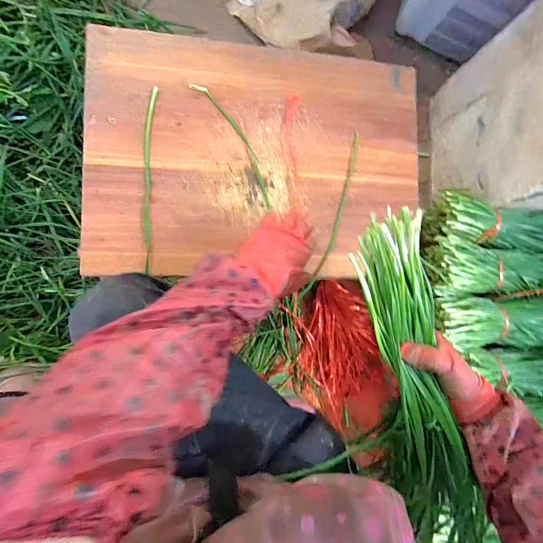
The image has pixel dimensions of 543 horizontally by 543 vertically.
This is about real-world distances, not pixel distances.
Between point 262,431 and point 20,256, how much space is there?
0.63 metres

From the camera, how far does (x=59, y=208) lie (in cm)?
63.9

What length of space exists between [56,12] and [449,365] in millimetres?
938

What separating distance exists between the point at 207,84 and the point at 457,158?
63.8 centimetres

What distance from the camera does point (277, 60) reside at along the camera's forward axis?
0.49 m

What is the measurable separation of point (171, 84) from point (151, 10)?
0.53 metres

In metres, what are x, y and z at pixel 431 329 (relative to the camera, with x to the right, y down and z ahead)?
(0.185, 0.068, 0.343)

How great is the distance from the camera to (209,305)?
0.857 feet

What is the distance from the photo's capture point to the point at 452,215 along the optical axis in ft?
1.96

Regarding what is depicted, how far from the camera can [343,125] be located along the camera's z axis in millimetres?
514

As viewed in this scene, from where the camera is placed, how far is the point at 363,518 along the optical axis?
20.9 cm

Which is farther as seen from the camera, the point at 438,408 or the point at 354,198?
the point at 354,198

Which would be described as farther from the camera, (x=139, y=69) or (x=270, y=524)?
(x=139, y=69)

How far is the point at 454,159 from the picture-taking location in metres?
0.76

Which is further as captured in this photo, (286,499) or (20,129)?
(20,129)

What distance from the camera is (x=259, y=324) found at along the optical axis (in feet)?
2.44

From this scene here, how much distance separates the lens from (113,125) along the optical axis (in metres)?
0.45

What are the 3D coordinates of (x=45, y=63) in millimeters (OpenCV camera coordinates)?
(-457, -419, 597)

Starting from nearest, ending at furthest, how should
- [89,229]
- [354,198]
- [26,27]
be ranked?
[89,229] → [354,198] → [26,27]

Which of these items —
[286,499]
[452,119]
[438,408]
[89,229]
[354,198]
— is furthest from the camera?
[452,119]

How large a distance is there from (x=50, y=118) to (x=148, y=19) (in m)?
0.39

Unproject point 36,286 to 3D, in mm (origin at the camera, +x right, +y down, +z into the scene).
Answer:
(-512, 33, 644)

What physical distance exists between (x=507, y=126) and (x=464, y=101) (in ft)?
0.56
